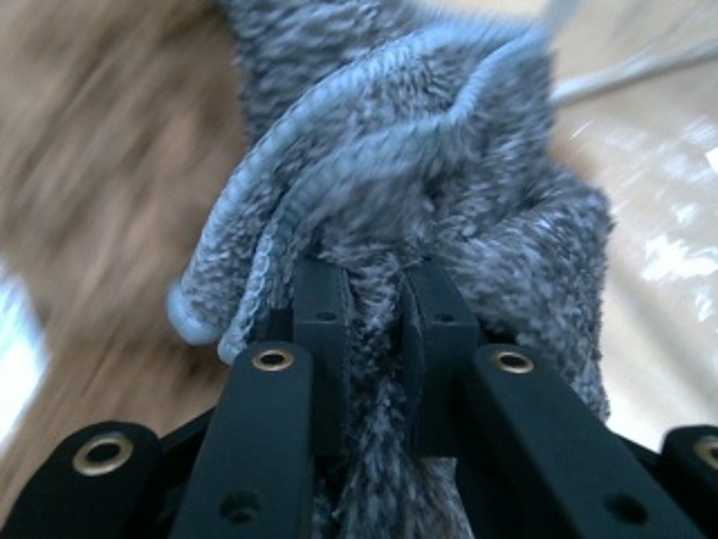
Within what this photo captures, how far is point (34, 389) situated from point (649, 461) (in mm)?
180

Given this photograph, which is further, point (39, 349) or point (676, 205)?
point (676, 205)

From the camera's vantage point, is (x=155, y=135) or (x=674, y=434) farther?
(x=155, y=135)

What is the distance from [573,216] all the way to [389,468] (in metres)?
0.07

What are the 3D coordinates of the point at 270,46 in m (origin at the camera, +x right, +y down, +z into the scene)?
(-0.025, -0.062, 0.134)

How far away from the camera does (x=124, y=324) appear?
0.18 metres

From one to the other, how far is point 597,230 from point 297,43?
92 mm

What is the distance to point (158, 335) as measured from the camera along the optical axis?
17.7 centimetres

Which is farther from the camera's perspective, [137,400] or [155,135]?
[155,135]

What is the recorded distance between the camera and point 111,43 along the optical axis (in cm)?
24.3

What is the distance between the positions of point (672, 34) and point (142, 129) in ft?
1.00

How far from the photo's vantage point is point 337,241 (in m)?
0.11

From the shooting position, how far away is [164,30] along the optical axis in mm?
251

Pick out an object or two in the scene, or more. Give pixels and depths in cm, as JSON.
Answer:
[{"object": "bear", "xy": [19, 135], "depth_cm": 21.2}, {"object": "grey cloth", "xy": [431, 169], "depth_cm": 11.1}]

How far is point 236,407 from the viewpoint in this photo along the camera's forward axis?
0.06 metres

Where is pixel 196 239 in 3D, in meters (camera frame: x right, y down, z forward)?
(-0.068, -0.013, 0.198)

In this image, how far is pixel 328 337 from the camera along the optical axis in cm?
8.0

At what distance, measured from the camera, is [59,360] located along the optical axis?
16.8 cm
